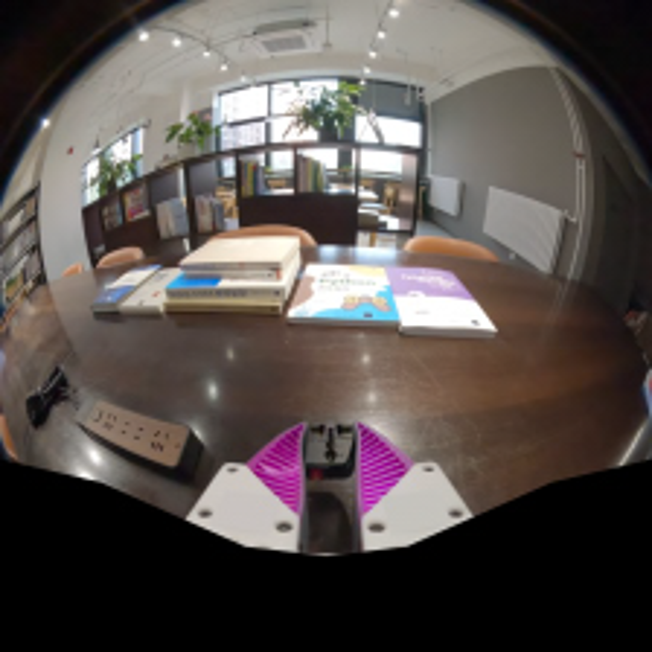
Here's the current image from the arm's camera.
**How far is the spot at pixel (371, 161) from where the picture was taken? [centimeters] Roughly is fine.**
476

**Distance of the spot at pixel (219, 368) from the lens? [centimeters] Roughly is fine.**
35

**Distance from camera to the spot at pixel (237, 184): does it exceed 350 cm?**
No

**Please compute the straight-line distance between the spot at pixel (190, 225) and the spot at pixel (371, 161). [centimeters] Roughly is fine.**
475

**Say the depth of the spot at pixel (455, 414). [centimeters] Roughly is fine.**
28

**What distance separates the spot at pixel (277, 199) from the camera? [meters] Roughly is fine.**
1.46

